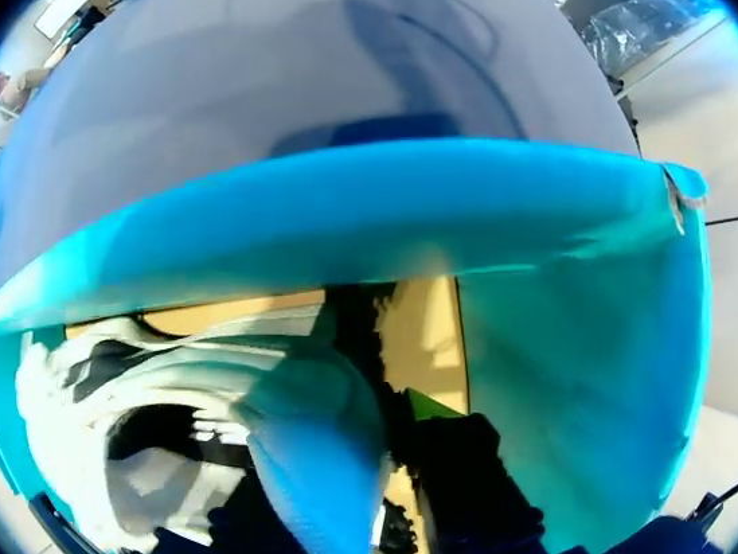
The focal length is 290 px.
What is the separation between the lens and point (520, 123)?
16.6 centimetres

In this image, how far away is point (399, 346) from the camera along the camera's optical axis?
0.156 meters

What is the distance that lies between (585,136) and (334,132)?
206 mm

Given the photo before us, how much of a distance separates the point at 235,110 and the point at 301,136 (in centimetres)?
6.2

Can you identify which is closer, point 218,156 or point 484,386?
point 484,386

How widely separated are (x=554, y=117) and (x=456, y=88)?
86mm

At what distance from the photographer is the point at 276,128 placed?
0.165m

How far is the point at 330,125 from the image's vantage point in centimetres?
16.5

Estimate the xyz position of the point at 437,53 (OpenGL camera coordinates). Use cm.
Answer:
(5.2, 17.6, -16.7)

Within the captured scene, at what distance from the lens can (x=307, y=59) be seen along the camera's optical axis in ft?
0.548

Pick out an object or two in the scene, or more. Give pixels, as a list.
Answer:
- shoe [137, 421]
- shoebox [352, 214]

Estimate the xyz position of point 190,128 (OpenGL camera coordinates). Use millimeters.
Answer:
(-138, 114, -165)

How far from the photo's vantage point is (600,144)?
166 mm

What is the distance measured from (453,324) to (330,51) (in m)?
0.216

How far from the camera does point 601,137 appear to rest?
0.166m

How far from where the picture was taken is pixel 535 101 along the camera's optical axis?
0.167 m

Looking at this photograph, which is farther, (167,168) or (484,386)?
(167,168)
